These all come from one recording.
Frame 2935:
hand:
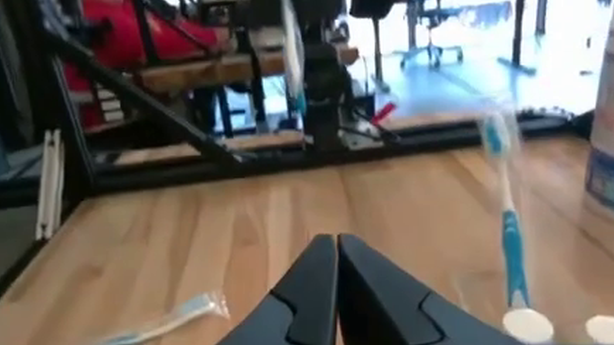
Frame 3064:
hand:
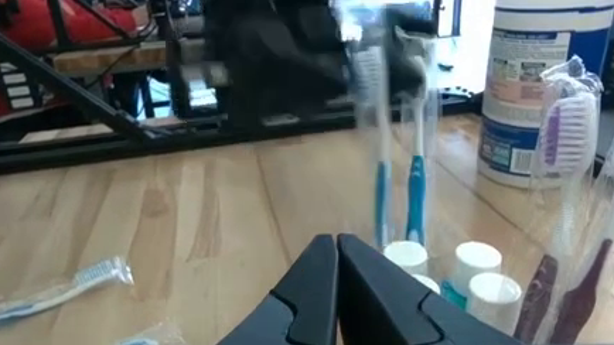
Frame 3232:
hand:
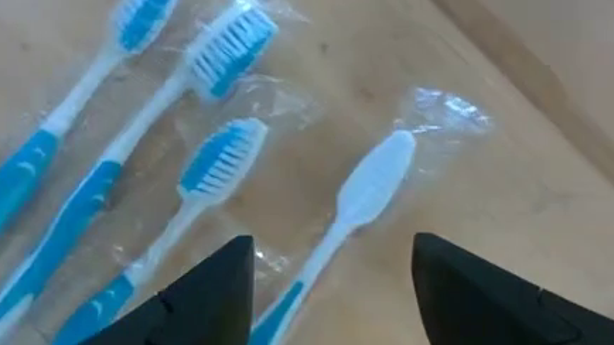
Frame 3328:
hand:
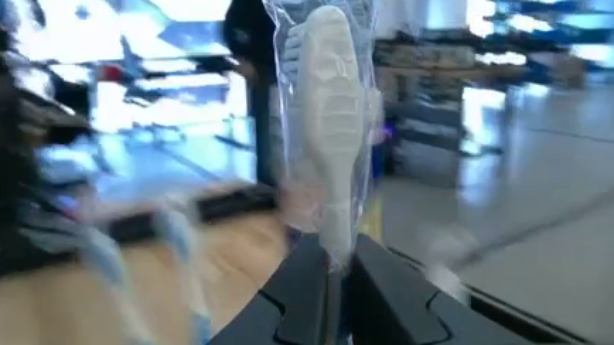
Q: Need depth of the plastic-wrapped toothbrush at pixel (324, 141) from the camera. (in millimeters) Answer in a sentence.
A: The plastic-wrapped toothbrush at pixel (324, 141) sits about 105 mm away.
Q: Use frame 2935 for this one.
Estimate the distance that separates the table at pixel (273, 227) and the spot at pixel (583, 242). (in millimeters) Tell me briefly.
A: Around 313 mm.
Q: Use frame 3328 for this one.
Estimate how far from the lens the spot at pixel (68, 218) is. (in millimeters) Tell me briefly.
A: 615 mm.
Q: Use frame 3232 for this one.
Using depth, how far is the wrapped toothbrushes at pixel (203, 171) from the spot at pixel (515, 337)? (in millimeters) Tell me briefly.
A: Somewhere around 97 mm.
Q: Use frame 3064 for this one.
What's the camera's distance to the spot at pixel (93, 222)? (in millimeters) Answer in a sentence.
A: The spot at pixel (93, 222) sits about 479 mm away.
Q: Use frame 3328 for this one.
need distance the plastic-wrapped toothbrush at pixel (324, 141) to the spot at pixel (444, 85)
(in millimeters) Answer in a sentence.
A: I'd say 3581 mm.
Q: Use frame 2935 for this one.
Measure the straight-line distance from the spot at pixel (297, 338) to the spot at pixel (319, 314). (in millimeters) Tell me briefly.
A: 7 mm
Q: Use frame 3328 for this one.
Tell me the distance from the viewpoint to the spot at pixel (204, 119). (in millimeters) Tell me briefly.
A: Maybe 4681 mm.
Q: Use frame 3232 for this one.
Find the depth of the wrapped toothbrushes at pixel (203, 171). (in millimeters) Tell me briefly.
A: 138 mm from the camera.
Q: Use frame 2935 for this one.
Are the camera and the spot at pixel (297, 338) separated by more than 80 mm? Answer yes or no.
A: No.
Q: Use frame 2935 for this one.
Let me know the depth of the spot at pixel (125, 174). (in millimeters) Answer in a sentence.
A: It's about 681 mm away.
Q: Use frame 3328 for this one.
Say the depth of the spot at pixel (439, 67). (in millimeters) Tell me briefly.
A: Looks like 3555 mm.
